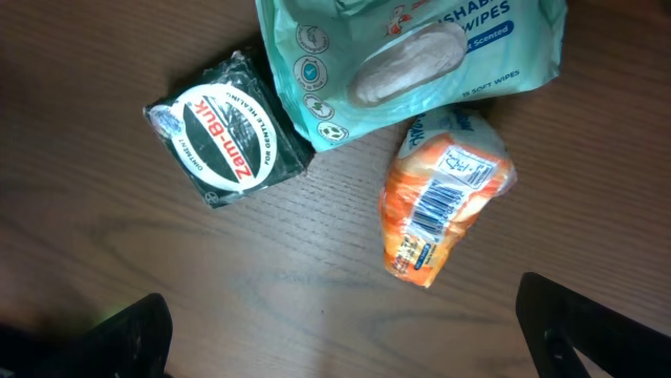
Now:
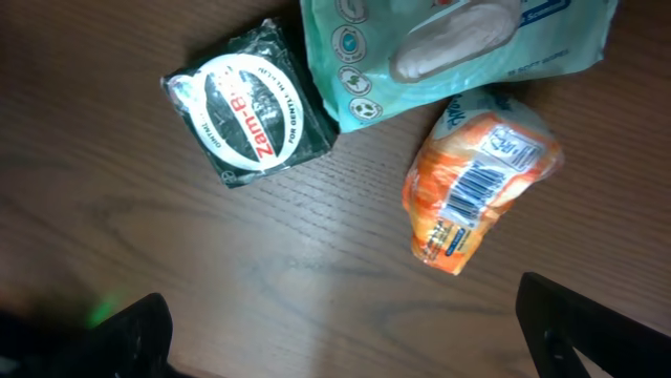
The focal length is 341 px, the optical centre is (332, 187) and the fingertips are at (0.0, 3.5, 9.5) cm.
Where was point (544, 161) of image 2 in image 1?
[497, 178]
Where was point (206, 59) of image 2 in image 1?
[183, 89]
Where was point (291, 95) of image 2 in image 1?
[264, 120]
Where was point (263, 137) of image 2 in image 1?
[241, 159]
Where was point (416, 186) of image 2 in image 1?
[384, 203]
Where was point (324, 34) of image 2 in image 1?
[288, 64]
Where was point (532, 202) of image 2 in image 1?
[507, 212]
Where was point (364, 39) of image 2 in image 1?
[325, 67]
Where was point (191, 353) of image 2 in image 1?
[191, 364]
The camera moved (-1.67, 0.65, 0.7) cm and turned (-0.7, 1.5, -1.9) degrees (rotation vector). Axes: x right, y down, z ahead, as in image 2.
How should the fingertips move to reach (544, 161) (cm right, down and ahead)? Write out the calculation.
Same point in image 1: (497, 178)
Lens distortion: small
Without the rotation = (497, 178) rotated by (0.7, -1.5, 1.9) degrees = (486, 179)
Disparity in x = 486 - 544 = -58 px
Pixels from centre = 486 - 332 = 154 px
Depth = (focal length × move right - pixels from centre × move ahead) / disparity = (341 × (-1.67) - 154 × 0.7) / (-58) = (-569.47 - 107.8) / (-58) = -677.27 / (-58) = 11.7 cm
Right of the camera = (x - centre x) × depth / focal length = (544 - 332) × 11.7 / 341 = 7.3 cm
Down from the camera = (y - centre y) × depth / focal length = (161 - 187) × 11.7 / 341 = -0.9 cm
From the fingertips = (right, down, depth) - fingertips = (7.3, -0.9, 11.7) - (0.0, 3.5, 9.5) = (7.3, -4.4, 2.2) cm
Between the fingers? no
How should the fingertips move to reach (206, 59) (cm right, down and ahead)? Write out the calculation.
Same point in image 1: (183, 89)
Lens distortion: small
Without the rotation = (183, 89) rotated by (0.7, -1.5, 1.9) degrees = (175, 78)
Disparity in x = 175 - 206 = -31 px
Pixels from centre = 175 - 332 = -157 px
Depth = (focal length × move right - pixels from centre × move ahead) / disparity = (341 × (-1.67) - (-157) × 0.7) / (-31) = (-569.47 - (-109.9)) / (-31) = -459.57 / (-31) = 14.8 cm
Right of the camera = (x - centre x) × depth / focal length = (206 - 332) × 14.8 / 341 = -5.5 cm
Down from the camera = (y - centre y) × depth / focal length = (59 - 187) × 14.8 / 341 = -5.6 cm
From the fingertips = (right, down, depth) - fingertips = (-5.5, -5.6, 14.8) - (0.0, 3.5, 9.5) = (-5.5, -9.1, 5.3) cm
Between the fingers? no
